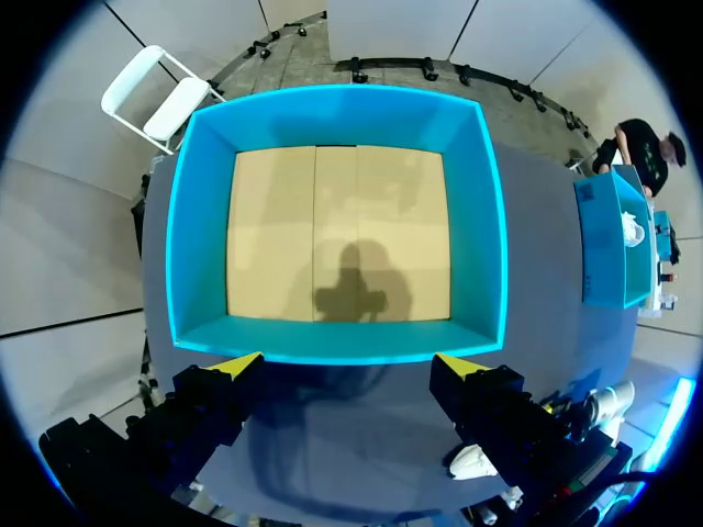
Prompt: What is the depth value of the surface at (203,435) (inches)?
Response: 1.8 in, roughly.

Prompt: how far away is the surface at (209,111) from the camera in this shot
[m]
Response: Roughly 0.210 m.

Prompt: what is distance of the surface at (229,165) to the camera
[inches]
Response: Roughly 12.6 in from the viewpoint.

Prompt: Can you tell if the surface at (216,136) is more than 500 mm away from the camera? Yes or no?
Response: no

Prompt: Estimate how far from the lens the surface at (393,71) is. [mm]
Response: It's roughly 1136 mm from the lens.

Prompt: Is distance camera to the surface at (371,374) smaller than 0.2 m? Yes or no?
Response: no

